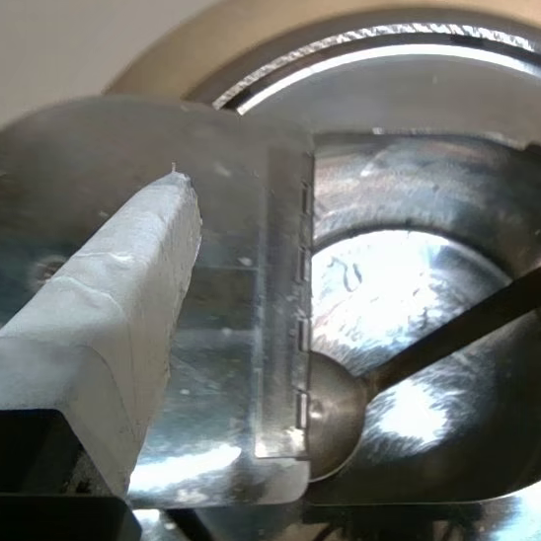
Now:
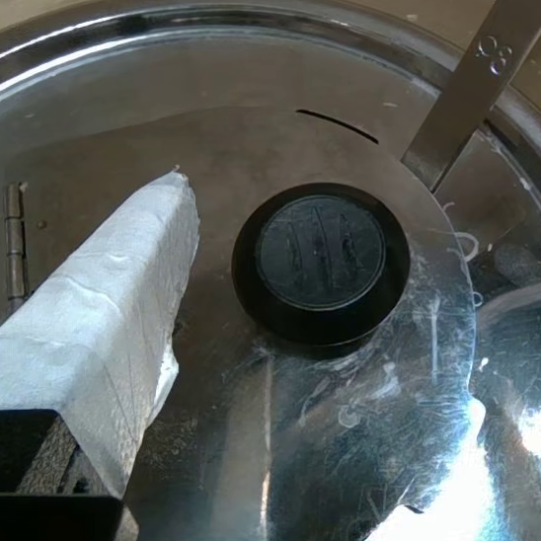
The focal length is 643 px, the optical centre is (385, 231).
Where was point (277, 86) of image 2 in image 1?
[529, 120]
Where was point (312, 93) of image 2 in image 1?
out of view
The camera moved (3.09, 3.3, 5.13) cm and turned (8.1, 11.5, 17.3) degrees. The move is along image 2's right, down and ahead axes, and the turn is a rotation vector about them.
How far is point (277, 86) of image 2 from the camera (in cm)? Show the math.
Same point in image 1: (529, 120)
Lens distortion: small
Without the rotation = (529, 120) rotated by (-8.1, -11.5, -17.3) degrees = (374, 195)
Parallax in y = 195 - 86 = 109 px
Pixels from centre = 195 - 231 = -36 px
Depth = (focal length · move down - pixels from centre · move ahead) / parallax = (643 · 3.3 - (-36) · 5.13) / 109 = (2121.9 - (-184.68)) / 109 = 2306.58 / 109 = 21.2 cm
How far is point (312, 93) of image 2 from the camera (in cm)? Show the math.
Same point in image 1: out of view, so can't triangulate
Depth by eye ≈ 21.2 cm
